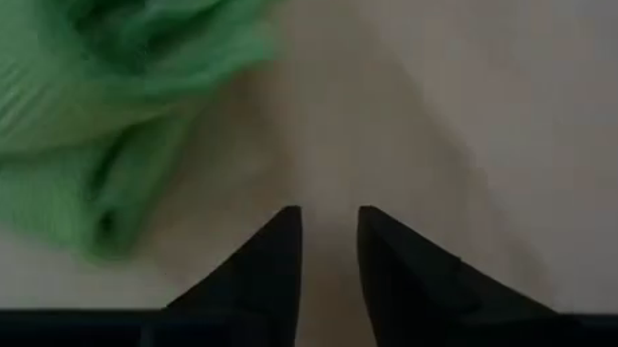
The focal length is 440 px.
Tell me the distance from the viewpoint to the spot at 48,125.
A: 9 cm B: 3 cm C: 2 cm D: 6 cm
A: 9 cm
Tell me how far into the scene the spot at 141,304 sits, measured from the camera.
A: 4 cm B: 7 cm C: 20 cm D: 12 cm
D: 12 cm
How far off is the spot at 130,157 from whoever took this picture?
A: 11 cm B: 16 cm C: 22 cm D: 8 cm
A: 11 cm
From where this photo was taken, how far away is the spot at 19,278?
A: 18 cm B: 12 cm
B: 12 cm
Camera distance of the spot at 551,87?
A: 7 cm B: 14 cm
B: 14 cm
